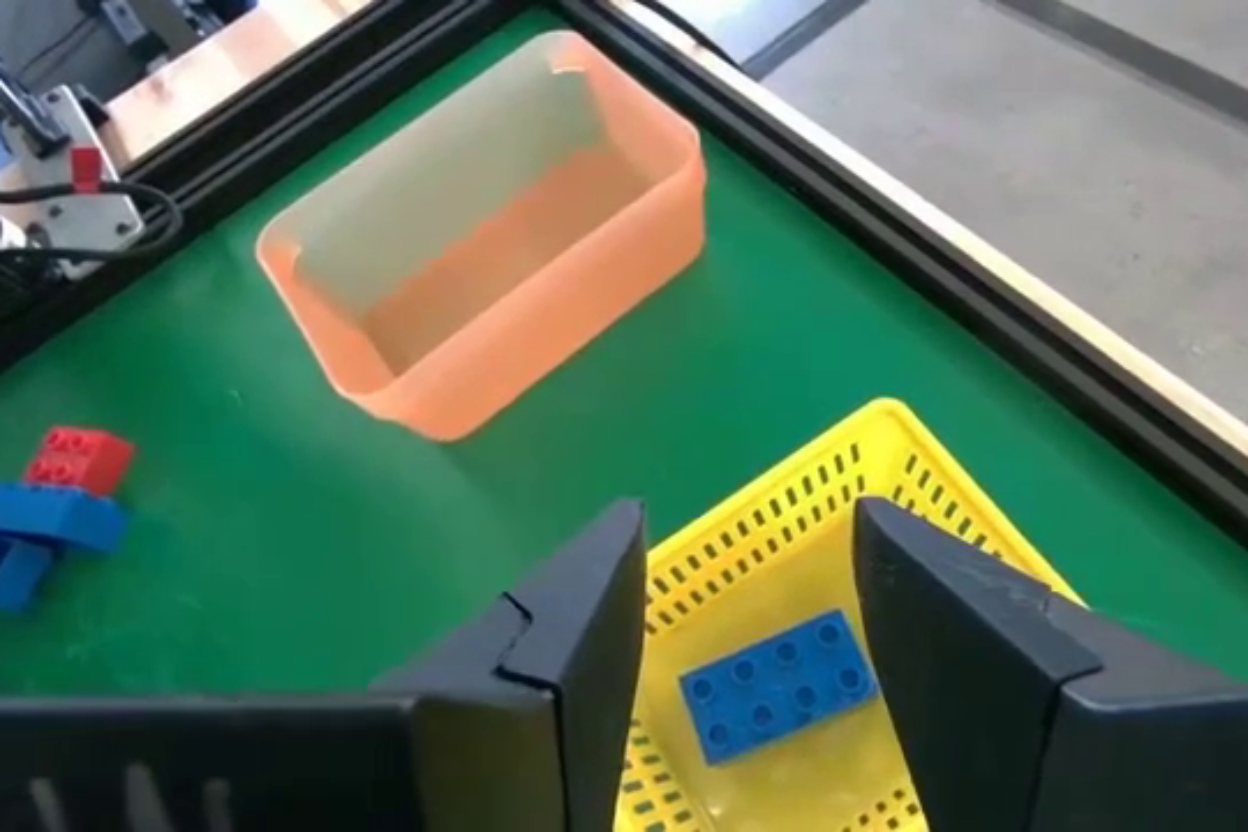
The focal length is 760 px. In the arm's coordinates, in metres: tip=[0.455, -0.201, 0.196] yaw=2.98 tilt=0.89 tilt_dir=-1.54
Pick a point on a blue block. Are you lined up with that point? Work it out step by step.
Blue block: pixel (775, 680)
Where the gripper would land if lowered vertically: (840, 714)
Offset right in the picture ~ -0.021 m
Offset up in the picture ~ 0.011 m
Picture right, in the arm's axes = (cos(yaw), sin(yaw)) = (cos(2.98), sin(2.98)) = (-0.987, 0.161)
Picture up, in the arm's axes = (-sin(yaw), cos(yaw)) = (-0.161, -0.987)
Move = offset right * picture right + offset up * picture up = -0.021 * (-0.987, 0.161) + 0.011 * (-0.161, -0.987) = (0.019, -0.014) m
New position = tip + move = (0.455, -0.201) + (0.019, -0.014) = (0.474, -0.215) m
Distance to move = sqrt(0.019**2 + (-0.014)**2) = 0.024 m
Lined up (within 0.02 m)? 0.024 >= 0.02, so no
